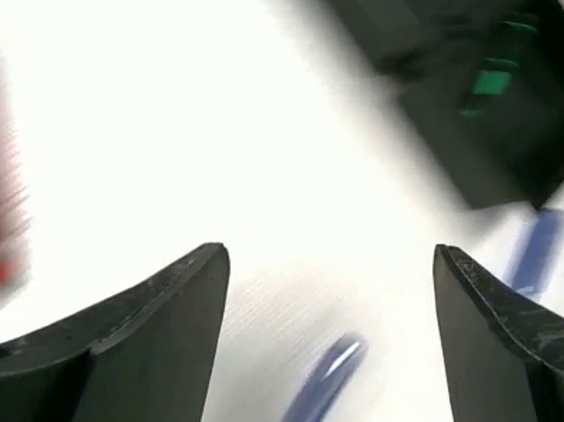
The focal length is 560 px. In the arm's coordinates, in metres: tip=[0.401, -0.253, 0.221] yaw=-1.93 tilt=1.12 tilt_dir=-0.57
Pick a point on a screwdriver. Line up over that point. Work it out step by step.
Screwdriver: at (341, 359)
Going straight down, the gripper lands at: (208, 281)
Gap right in the image ≈ 0.084 m
Gap up in the image ≈ -0.048 m
Image right, in the arm's axes = (cos(yaw), sin(yaw)) = (cos(-1.93), sin(-1.93)) = (-0.352, -0.936)
Image up, in the arm's axes = (-sin(yaw), cos(yaw)) = (0.936, -0.352)
Move = gap right · image right + gap up · image up = 0.084 · (-0.352, -0.936) + (-0.048) · (0.936, -0.352) = (-0.074, -0.062) m
New position = tip + move = (0.401, -0.253) + (-0.074, -0.062) = (0.327, -0.315) m
Length of the move = √((-0.074)² + (-0.062)²) = 0.097 m
Lined up already (within 0.02 m)? 0.097 ≥ 0.02, so no
